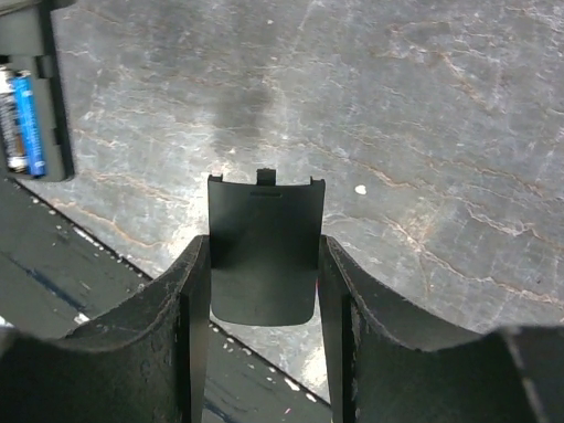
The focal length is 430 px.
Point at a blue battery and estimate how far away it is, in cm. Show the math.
Position in the image: (22, 81)
Edge pixels: (19, 72), (38, 176)
Span in the image = sqrt((38 - 19)^2 + (176 - 72)^2) = 106 px
Actual span ≈ 4.4 cm
Depth = focal length * actual span / span in the image = 430 * 4.4 / 106 = 17.8 cm
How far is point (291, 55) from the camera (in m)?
0.307
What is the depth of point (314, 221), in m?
0.142
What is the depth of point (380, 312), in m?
0.084
